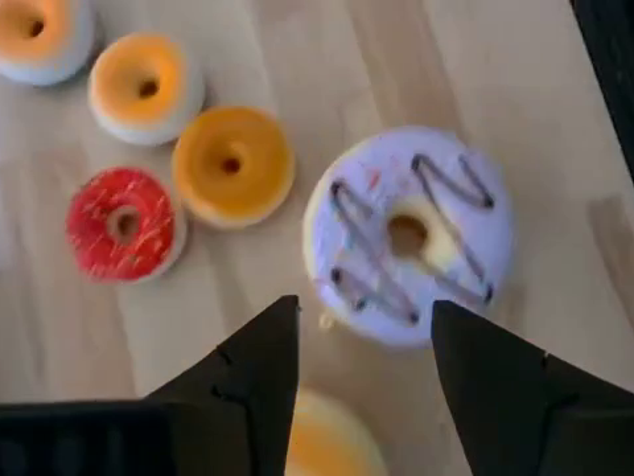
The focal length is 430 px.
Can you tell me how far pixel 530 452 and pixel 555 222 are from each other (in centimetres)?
15.4

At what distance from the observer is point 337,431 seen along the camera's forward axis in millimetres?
183

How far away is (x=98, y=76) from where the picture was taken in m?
0.19

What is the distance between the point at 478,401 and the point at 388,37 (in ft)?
0.58

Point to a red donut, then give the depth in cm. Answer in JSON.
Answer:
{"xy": [120, 224], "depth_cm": 19.1}

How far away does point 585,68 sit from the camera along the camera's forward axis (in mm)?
196

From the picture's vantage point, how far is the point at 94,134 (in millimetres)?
208

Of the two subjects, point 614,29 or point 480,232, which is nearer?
point 480,232

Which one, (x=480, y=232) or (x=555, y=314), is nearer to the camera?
(x=480, y=232)

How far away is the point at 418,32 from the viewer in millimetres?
202

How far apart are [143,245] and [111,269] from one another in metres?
0.02

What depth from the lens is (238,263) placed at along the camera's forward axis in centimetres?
19.9

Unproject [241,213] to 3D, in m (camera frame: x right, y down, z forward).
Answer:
(-0.032, -0.010, 0.182)

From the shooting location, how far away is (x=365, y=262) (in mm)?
156

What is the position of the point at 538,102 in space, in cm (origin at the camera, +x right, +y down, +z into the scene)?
(10.4, -6.3, 19.6)

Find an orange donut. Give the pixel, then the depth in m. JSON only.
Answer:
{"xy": [322, 436], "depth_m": 0.175}

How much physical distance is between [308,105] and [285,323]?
0.458 ft

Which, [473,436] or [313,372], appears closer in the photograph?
[473,436]

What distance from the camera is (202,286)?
7.83 inches
